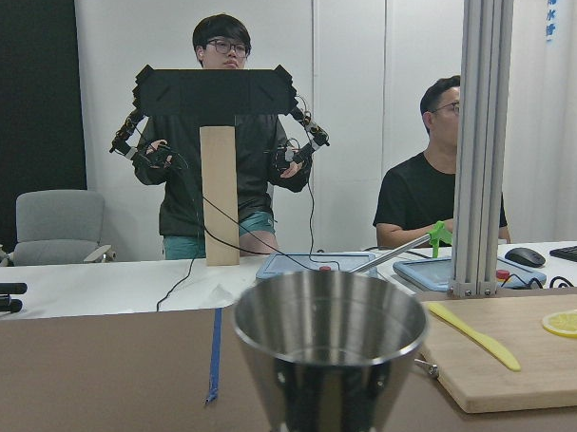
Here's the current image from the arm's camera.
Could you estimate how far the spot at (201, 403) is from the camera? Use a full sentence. The estimated depth of the spot at (201, 403) from the camera is 0.43 m.
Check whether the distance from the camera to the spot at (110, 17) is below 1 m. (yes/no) no
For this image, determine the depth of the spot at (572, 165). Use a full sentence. The picture puts the spot at (572, 165) at a depth of 2.39 m.
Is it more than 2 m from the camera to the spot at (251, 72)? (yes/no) no
